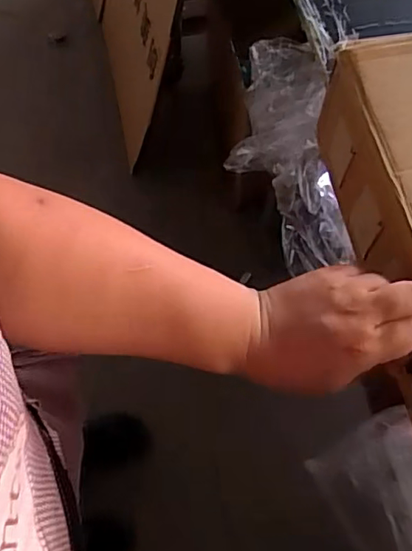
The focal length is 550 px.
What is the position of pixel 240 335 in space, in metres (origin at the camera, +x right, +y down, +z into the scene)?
(0.024, 0.039, 0.379)

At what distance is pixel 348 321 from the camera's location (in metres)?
0.36

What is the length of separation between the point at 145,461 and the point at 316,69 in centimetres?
84.7

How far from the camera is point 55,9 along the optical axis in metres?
1.70

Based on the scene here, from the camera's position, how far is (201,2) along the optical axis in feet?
4.58

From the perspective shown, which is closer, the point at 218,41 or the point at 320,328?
the point at 320,328

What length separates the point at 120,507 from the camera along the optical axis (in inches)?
45.66

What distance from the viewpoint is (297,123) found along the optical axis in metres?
0.83

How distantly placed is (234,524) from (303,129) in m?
0.75

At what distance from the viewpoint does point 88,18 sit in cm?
168.6

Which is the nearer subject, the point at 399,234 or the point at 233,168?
the point at 399,234

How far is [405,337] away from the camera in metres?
0.36

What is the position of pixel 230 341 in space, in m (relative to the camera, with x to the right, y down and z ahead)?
(0.018, 0.043, 0.377)

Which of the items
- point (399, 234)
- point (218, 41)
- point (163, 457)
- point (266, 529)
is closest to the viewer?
point (399, 234)

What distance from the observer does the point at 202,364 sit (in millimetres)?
384

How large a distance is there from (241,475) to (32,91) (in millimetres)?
1456

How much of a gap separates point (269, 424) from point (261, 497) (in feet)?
0.44

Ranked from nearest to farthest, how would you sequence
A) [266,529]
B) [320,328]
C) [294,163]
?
[320,328] → [294,163] → [266,529]

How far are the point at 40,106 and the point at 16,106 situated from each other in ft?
0.30

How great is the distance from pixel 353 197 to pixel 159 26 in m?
1.14

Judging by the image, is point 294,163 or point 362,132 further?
point 294,163

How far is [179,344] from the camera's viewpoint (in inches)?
14.80

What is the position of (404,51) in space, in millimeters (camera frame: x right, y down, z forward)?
(167, -189, 438)
